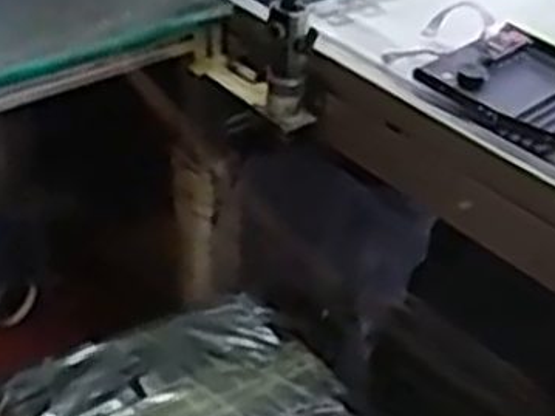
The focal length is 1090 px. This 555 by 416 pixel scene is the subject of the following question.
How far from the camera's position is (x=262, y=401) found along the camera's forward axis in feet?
3.46

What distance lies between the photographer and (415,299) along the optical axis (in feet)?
5.66

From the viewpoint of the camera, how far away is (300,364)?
1094 mm

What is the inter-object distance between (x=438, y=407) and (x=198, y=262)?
0.47m

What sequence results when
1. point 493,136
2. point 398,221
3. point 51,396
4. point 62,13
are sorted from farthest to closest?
point 398,221
point 62,13
point 51,396
point 493,136

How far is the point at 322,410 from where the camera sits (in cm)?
103.9

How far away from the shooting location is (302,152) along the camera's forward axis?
1695 millimetres

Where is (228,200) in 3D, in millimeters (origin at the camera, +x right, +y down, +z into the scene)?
(-62, -10, 1374)

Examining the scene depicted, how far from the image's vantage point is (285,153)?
5.652 feet

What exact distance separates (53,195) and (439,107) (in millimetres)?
945

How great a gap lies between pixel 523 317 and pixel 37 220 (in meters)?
0.78

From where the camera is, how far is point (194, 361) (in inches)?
43.58

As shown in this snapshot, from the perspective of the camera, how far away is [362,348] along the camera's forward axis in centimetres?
166.7

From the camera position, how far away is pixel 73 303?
1726 millimetres

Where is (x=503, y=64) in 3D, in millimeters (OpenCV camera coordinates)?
(225, -143, 1077)

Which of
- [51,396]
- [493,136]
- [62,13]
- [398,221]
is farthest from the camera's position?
[398,221]

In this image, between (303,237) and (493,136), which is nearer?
(493,136)

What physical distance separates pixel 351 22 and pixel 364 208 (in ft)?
1.79

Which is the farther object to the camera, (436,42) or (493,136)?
(436,42)

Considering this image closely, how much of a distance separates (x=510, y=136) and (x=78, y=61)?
444 millimetres

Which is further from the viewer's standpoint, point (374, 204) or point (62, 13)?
point (374, 204)

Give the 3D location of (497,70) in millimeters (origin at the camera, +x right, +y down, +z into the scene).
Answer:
(218, -137, 1073)

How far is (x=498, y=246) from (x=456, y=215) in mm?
52
